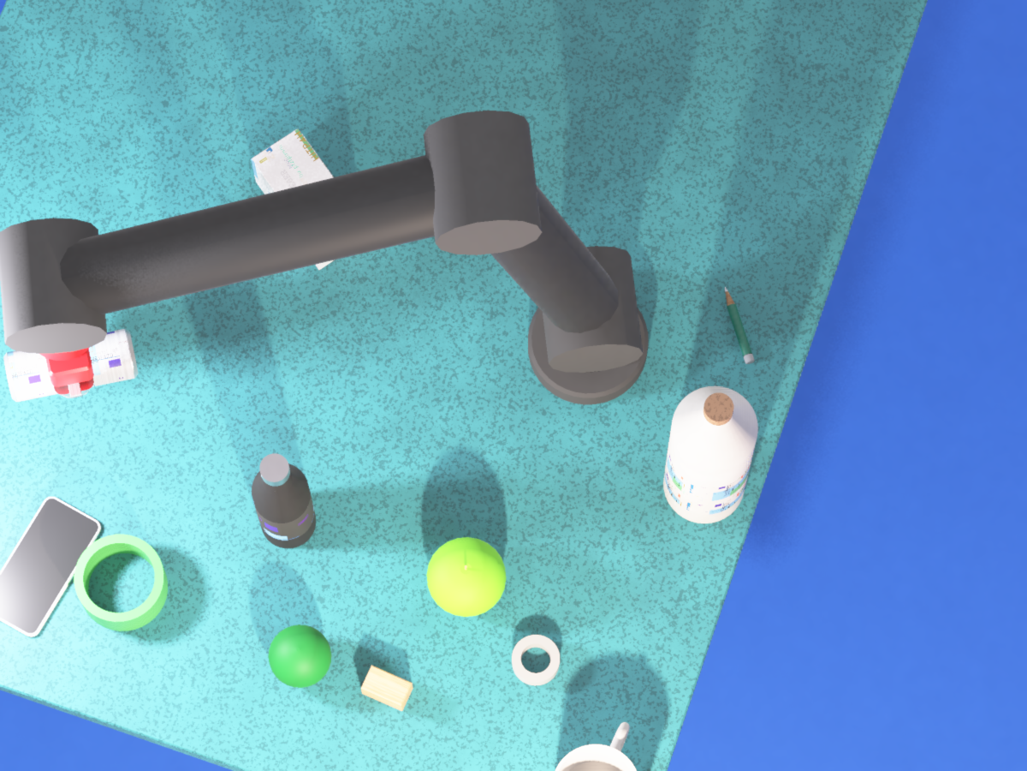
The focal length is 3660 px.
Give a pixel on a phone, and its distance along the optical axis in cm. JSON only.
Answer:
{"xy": [44, 564], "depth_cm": 392.2}

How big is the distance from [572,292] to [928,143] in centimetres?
144.6

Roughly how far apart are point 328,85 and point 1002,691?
133.6 centimetres

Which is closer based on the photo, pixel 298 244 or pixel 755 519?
pixel 298 244

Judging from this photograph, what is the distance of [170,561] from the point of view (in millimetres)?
3931

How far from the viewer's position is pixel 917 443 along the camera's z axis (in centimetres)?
489.4

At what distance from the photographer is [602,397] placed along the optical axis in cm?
395.3

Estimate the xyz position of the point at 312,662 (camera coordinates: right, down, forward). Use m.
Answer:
(-0.211, 0.291, 3.839)

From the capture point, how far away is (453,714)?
152.95 inches

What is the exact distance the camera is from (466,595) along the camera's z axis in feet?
12.625

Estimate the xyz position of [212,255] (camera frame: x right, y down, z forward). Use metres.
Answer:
(-0.287, -0.124, 3.491)

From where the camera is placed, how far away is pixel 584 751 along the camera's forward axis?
3801 millimetres

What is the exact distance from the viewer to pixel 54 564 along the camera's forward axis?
3.922m

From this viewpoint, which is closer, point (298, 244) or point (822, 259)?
point (298, 244)

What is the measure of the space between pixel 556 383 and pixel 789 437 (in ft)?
3.299

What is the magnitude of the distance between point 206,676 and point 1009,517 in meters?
1.390

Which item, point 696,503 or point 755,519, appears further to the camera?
point 755,519

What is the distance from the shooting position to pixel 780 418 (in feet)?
13.033
